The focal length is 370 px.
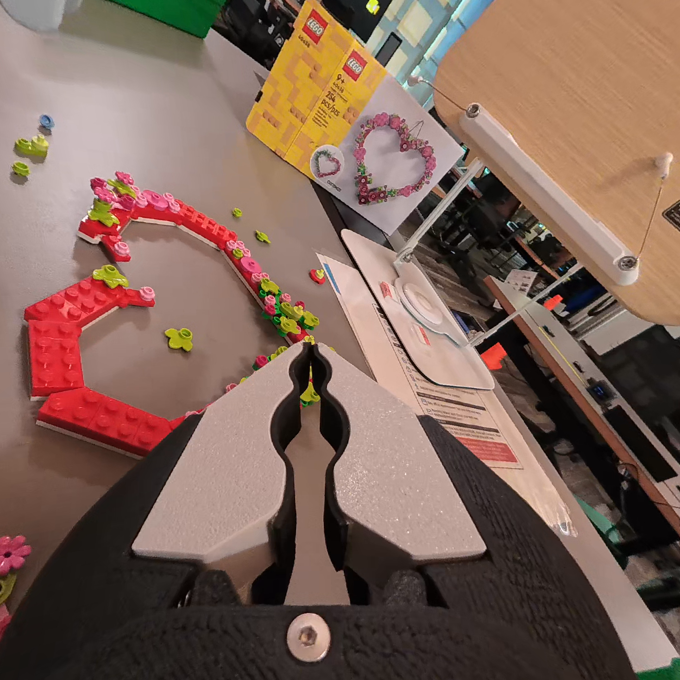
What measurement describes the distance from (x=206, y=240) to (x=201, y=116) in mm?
230

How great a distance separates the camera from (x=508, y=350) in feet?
5.536

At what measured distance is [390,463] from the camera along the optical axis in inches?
3.17

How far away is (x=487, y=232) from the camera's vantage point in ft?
13.466

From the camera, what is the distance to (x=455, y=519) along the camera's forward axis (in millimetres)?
68

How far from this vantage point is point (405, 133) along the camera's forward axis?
50.0 centimetres

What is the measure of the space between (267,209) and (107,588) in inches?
14.28

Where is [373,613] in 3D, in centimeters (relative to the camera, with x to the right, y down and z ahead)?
(0.4, 3.9, 4.9)

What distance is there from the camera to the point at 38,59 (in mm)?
286

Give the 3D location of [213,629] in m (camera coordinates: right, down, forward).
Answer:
(-0.017, 0.040, 0.045)

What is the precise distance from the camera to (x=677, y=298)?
0.332 meters

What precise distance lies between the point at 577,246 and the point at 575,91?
0.135 meters

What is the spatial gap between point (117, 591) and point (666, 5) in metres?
0.518

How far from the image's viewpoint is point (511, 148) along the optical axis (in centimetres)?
36.1

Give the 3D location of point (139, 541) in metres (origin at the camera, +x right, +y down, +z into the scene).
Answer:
(-0.036, 0.036, 0.060)

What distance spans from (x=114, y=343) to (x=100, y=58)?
0.335 metres

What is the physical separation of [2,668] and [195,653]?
2.7 cm

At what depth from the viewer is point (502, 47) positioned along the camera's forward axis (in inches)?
15.46
